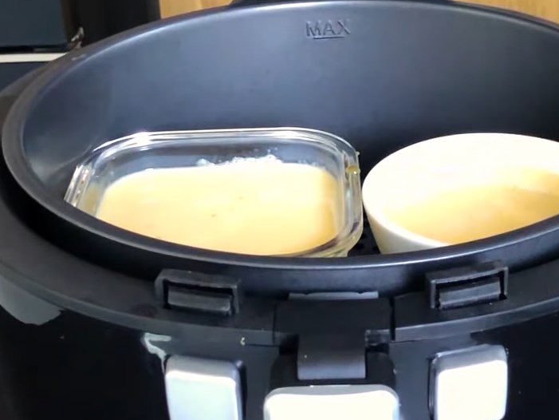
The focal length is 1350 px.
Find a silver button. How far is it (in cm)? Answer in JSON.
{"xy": [204, 397], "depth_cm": 42.1}
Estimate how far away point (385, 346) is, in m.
0.416
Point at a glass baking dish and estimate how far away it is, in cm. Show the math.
Location: (225, 156)
Edges: (76, 168), (359, 195)
Size in the image = sqrt((359 - 76)^2 + (195 - 168)^2) = 284 px
Physical size ≈ 12.4 cm
Distance from the camera = focal length * physical size / size in the image = 1350 * 12.4 / 284 = 58.9 cm
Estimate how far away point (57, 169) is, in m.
0.549
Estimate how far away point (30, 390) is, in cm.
45.7
